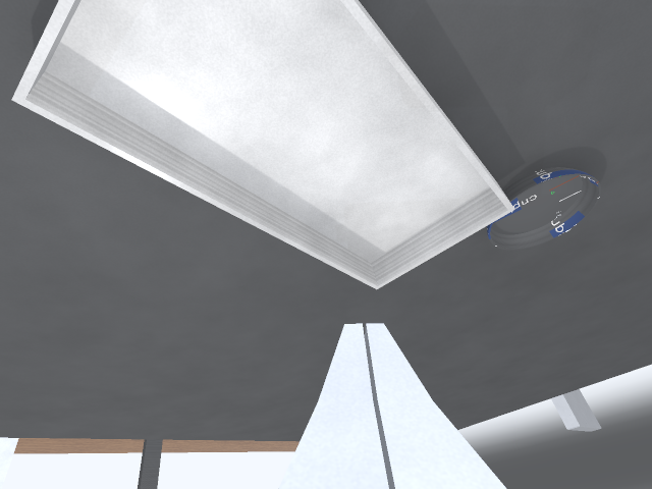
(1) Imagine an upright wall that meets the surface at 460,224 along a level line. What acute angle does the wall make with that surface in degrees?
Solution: about 0°
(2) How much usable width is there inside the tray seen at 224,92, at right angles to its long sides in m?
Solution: about 0.09 m
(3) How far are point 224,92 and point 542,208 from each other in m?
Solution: about 0.20 m
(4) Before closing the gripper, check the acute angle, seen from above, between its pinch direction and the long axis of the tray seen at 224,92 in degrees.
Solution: about 47°
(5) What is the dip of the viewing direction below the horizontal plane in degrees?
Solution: about 38°
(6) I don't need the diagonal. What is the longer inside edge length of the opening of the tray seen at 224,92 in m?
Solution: about 0.19 m
